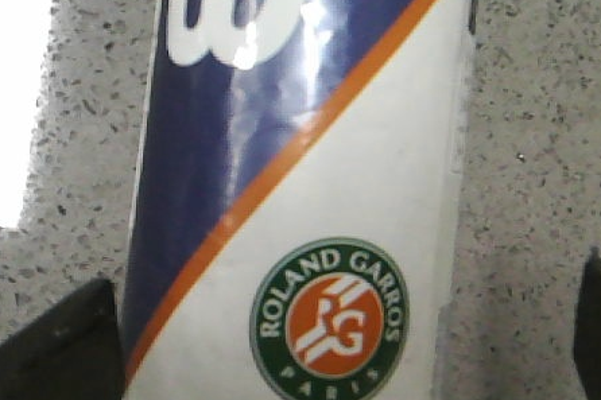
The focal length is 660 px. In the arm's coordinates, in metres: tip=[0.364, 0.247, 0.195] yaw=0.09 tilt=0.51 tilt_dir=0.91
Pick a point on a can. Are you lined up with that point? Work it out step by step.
Can: at (315, 155)
Spot straight below the gripper: (353, 319)
Error right in the picture: about -0.006 m
Error up in the picture: about 0.029 m
Picture right, in the arm's axes = (cos(yaw), sin(yaw)) = (cos(0.09), sin(0.09)) = (0.996, 0.090)
Picture up, in the arm's axes = (-sin(yaw), cos(yaw)) = (-0.090, 0.996)
Move = error right * picture right + error up * picture up = -0.006 * (0.996, 0.090) + 0.029 * (-0.090, 0.996) = (-0.009, 0.028) m
New position = tip + move = (0.364, 0.247) + (-0.009, 0.028) = (0.355, 0.275) m
Distance to move = sqrt((-0.009)^2 + 0.028^2) = 0.029 m
Lined up (within 0.02 m)? 0.029 >= 0.02, so no
